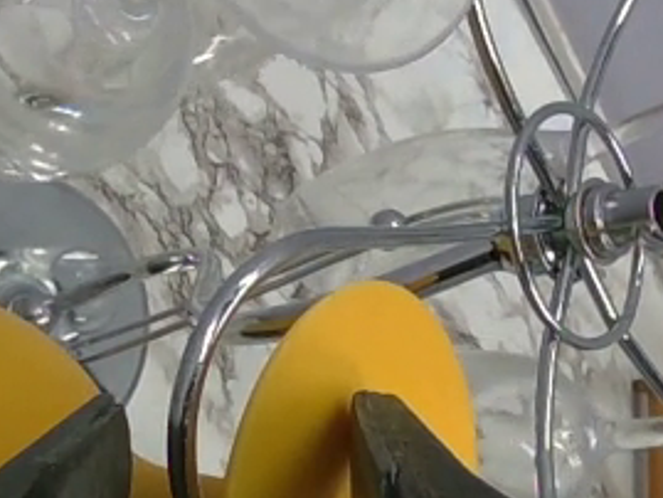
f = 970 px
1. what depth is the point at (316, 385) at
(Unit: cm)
13.4
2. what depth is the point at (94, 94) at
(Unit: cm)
50.6
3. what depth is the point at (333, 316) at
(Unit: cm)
13.8
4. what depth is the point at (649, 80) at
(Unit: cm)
80.8
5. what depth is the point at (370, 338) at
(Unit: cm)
14.6
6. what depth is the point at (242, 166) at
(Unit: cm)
56.7
